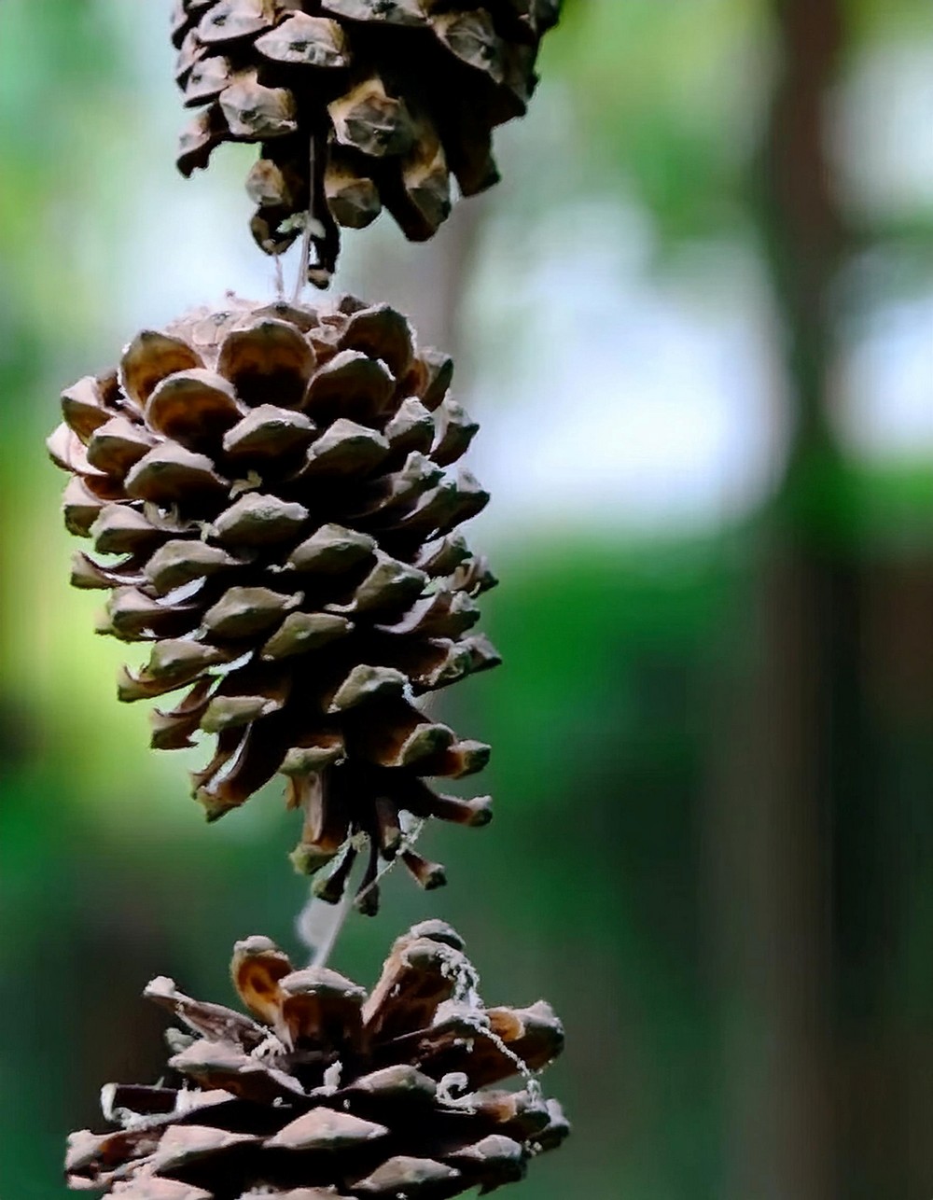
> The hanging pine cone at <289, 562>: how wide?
~6.0 centimeters
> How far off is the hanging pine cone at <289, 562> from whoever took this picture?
~27.1 centimeters
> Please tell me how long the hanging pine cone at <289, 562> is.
~9.2 centimeters
